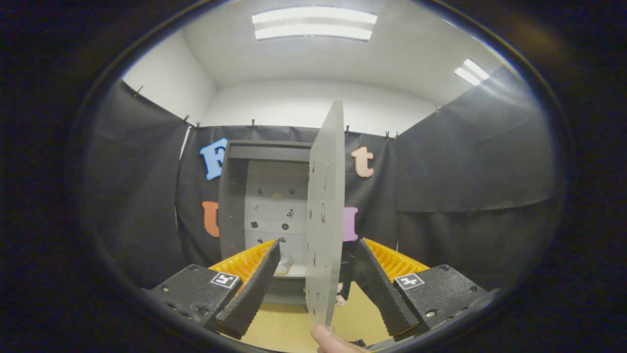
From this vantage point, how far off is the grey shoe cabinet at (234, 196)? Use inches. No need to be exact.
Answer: roughly 26 in
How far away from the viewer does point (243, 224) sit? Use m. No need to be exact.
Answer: roughly 0.77 m
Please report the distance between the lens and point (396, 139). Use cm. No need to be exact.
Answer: roughly 124 cm
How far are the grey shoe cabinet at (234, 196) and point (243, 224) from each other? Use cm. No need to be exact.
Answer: roughly 21 cm
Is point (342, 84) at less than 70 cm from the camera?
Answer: no
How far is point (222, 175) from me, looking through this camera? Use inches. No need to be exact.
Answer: roughly 22 in
